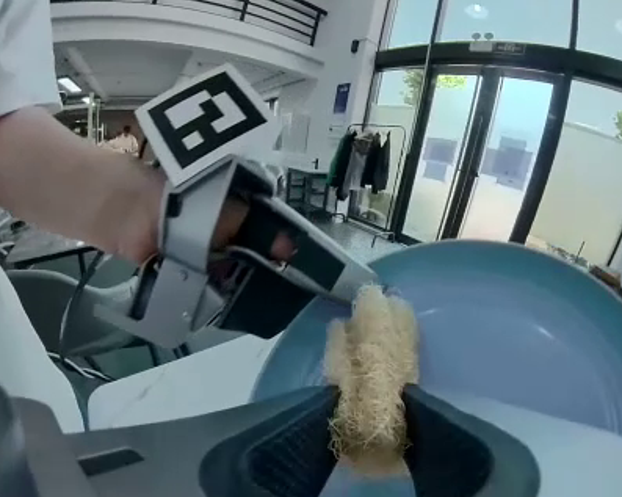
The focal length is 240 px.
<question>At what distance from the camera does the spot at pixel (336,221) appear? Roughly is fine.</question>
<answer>380 cm</answer>
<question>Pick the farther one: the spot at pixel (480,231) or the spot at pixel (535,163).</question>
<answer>the spot at pixel (480,231)</answer>
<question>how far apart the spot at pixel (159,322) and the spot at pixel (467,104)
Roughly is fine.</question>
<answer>321 cm</answer>
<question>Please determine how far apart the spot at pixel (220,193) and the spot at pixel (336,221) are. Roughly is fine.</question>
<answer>373 cm</answer>
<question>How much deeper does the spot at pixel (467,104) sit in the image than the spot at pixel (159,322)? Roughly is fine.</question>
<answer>200 cm</answer>
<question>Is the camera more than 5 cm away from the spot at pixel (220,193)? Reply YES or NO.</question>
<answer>YES</answer>
